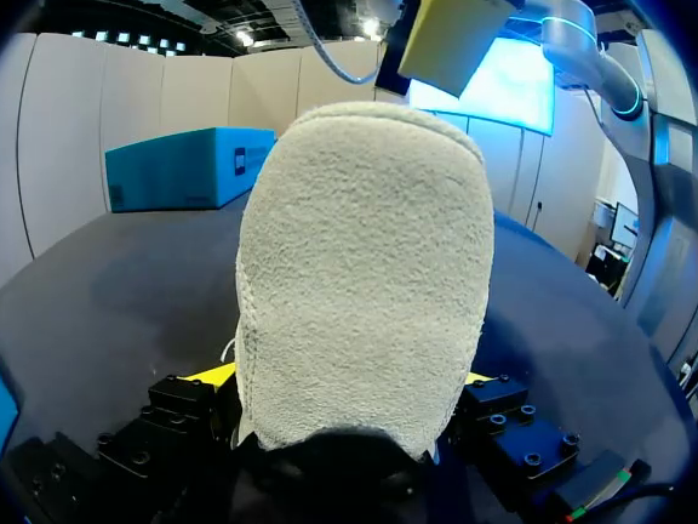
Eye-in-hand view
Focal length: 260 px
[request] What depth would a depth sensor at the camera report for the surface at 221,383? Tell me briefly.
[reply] Estimated at 73 mm.
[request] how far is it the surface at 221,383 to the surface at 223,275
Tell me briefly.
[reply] Around 159 mm, point to point.
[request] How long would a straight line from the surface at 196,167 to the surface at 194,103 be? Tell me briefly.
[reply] 2393 mm
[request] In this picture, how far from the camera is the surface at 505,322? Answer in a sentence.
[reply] The surface at 505,322 sits about 186 mm away.
